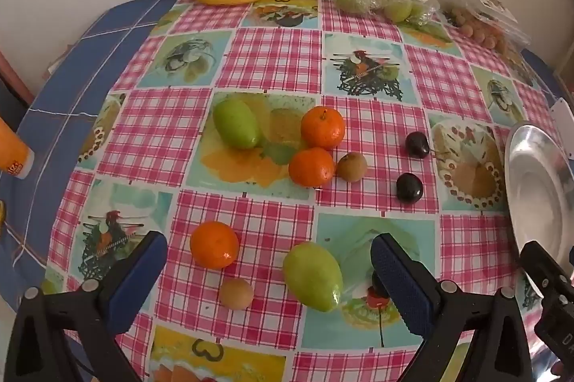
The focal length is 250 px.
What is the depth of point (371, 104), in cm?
24.4
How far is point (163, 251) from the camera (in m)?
0.09
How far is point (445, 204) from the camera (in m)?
0.19
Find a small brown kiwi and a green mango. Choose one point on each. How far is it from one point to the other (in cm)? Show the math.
Small brown kiwi: at (352, 166), depth ≈ 19.2 cm
Green mango: at (237, 125), depth ≈ 21.1 cm
Offset across the image ≈ 10.2 cm
Depth offset = 21.1 - 19.2 = 1.9 cm
Total distance = sqrt(offset across the image^2 + depth offset^2) = sqrt(10.2^2 + 1.9^2) = 10.4 cm
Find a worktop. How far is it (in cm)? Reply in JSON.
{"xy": [271, 60], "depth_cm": 28.6}
